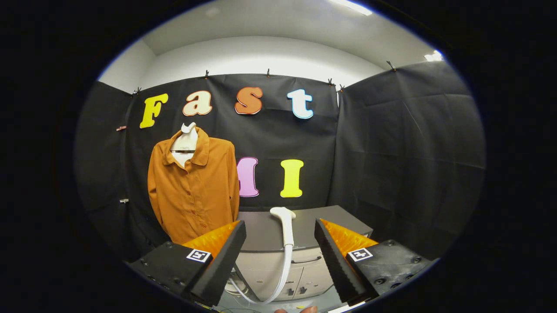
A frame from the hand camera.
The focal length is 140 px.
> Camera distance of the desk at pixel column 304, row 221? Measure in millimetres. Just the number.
554
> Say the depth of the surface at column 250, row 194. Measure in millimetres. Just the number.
973
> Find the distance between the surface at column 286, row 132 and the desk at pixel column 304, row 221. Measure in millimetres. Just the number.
688
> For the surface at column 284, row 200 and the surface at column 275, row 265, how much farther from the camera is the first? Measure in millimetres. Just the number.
662
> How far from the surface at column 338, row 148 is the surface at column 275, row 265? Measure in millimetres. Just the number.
991
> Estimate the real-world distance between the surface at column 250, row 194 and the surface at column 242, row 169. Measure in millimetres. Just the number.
211
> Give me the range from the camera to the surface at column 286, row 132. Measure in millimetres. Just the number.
983
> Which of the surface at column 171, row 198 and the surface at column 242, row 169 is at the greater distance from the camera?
surface at column 242, row 169
